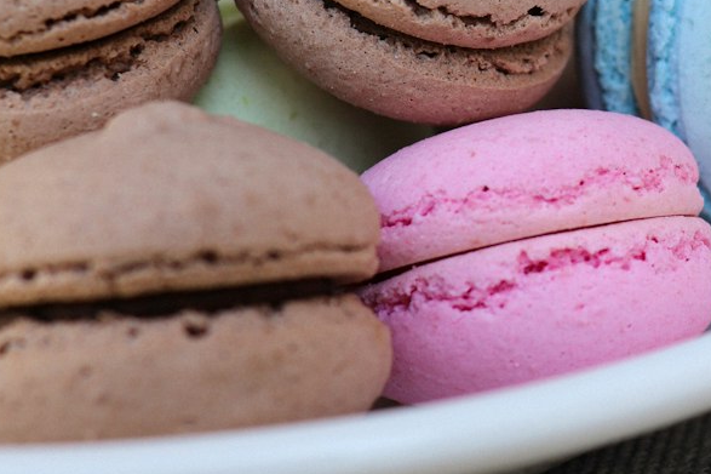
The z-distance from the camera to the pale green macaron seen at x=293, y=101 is 0.273m.
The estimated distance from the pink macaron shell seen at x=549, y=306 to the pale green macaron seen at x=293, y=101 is 0.053m.
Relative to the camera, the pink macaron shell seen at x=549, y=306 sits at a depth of 0.235m.
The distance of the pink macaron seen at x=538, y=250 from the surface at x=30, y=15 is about 0.060m.
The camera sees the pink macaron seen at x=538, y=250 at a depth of 0.238m.
